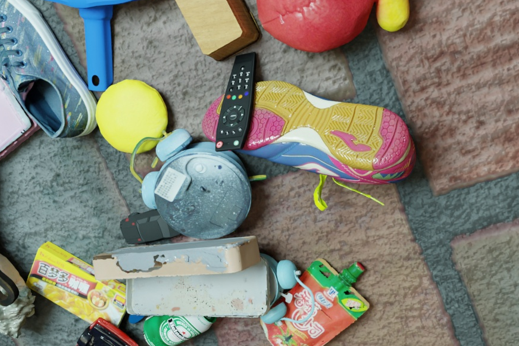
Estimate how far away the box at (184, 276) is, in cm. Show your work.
Edges: (97, 279), (268, 264)
Real size: about 21.4 cm
Size in pixels = sqrt((268 - 97)^2 + (279 - 264)^2) = 172 px
Focal length: about 550 px
Distance = focal length * real size / size in pixels = 550 * 21.4 / 172 = 68.4 cm
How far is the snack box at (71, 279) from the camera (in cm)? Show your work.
Edges: (33, 261), (125, 313)
Real size: about 15.4 cm
Size in pixels = sqrt((125 - 33)^2 + (313 - 261)^2) = 106 px
Distance = focal length * real size / size in pixels = 550 * 15.4 / 106 = 79.9 cm
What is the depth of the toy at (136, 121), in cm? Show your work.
Edges: (130, 79), (130, 153)
Real size: about 9.2 cm
Size in pixels = 153 - 79 = 74 px
Distance = focal length * real size / size in pixels = 550 * 9.2 / 74 = 68.4 cm
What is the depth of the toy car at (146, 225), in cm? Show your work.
Edges: (126, 242), (179, 232)
Real size: about 7.1 cm
Size in pixels = sqrt((179 - 126)^2 + (242 - 232)^2) = 54 px
Distance = focal length * real size / size in pixels = 550 * 7.1 / 54 = 72.3 cm
